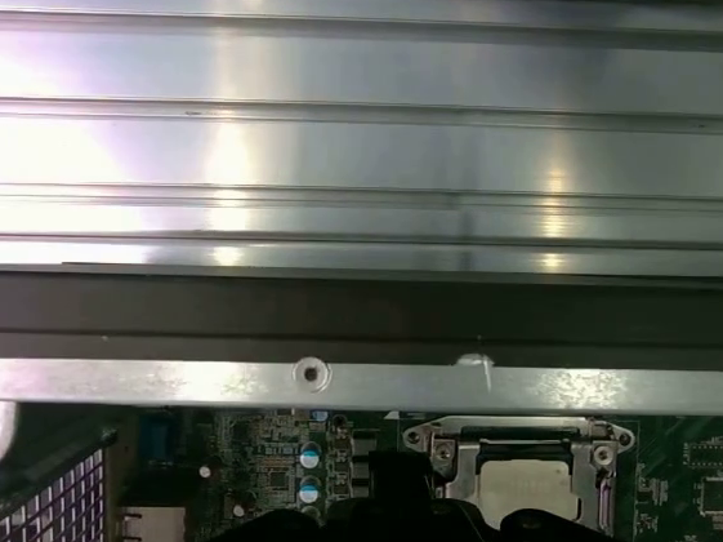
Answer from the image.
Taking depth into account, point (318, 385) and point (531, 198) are 20.7 centimetres apart.
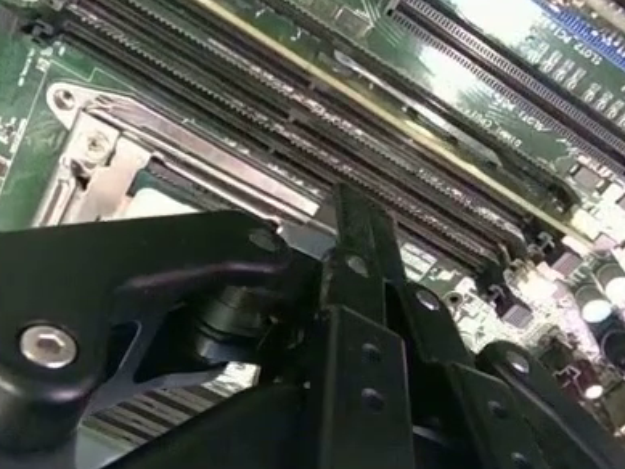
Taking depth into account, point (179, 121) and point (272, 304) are 8.3 centimetres apart.
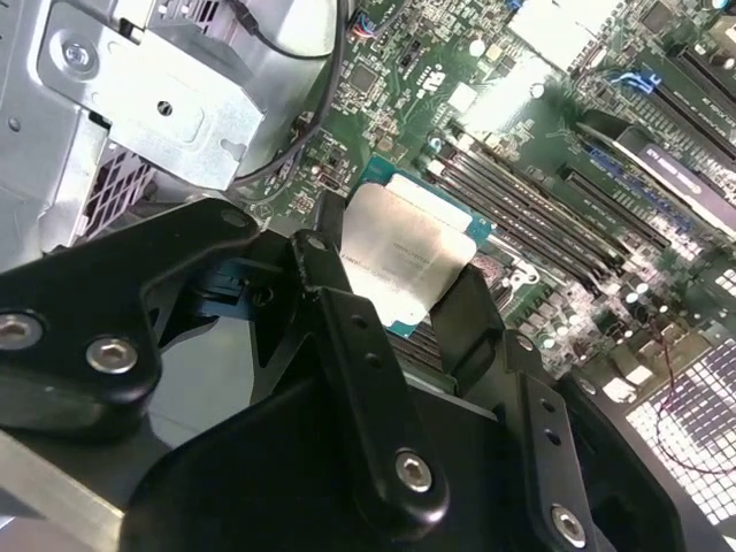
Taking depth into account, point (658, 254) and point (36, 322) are 34.9 centimetres apart.
